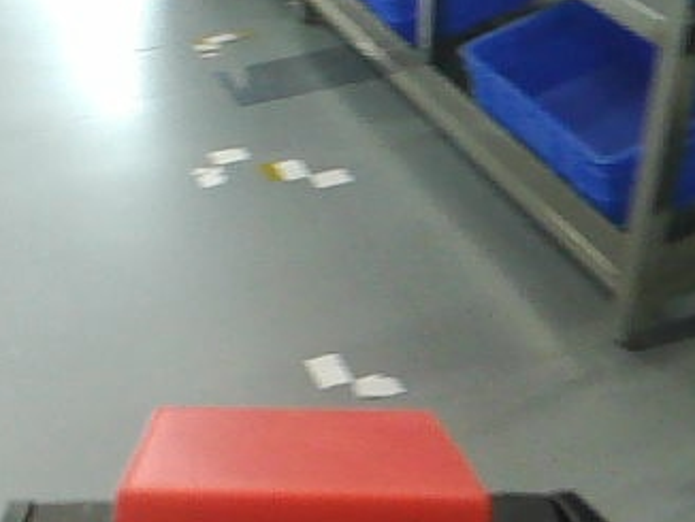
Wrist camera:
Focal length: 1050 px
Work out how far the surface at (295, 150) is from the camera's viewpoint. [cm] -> It's about 208.7 cm away.
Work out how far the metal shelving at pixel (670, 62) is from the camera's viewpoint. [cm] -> It's about 133.4 cm away.
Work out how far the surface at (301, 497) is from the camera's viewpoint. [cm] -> It's about 9.2 cm away.
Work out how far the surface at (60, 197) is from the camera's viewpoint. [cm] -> It's about 194.5 cm away.
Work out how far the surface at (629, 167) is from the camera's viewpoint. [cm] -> It's about 151.5 cm away.
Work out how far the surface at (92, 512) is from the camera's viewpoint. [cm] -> It's about 10.4 cm away.
